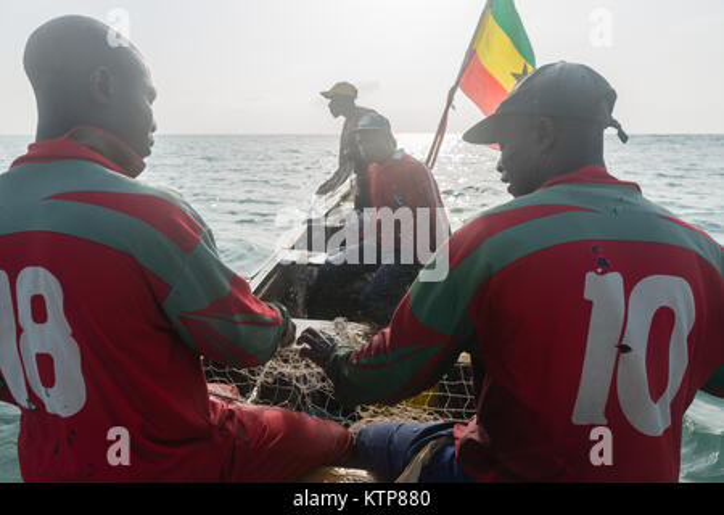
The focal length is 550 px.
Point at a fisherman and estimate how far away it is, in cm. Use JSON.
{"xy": [385, 224], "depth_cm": 248.7}
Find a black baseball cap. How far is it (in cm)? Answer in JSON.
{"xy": [554, 100], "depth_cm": 96.5}
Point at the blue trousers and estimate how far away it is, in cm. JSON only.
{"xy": [404, 448], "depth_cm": 119.6}
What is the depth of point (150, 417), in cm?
94.3
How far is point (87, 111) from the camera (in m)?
0.969
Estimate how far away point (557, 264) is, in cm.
85.4
